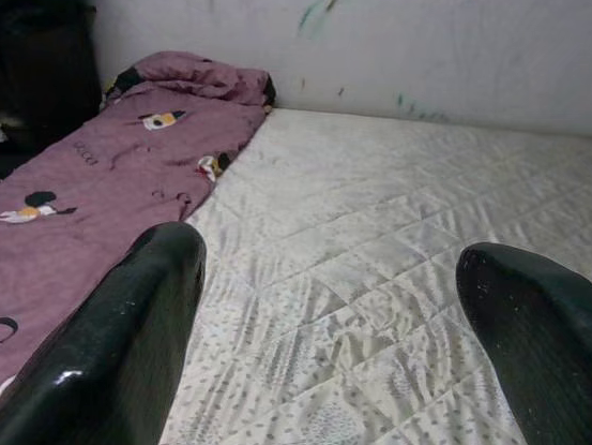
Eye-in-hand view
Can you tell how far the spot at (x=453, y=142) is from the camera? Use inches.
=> 47.7 in
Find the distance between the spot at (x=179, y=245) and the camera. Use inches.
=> 3.5 in
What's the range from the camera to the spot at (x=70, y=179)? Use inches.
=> 36.2 in
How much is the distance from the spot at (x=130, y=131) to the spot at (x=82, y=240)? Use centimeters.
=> 45.9 cm
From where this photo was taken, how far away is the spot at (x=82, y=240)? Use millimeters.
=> 734 mm
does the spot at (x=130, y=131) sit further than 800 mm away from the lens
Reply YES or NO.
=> YES
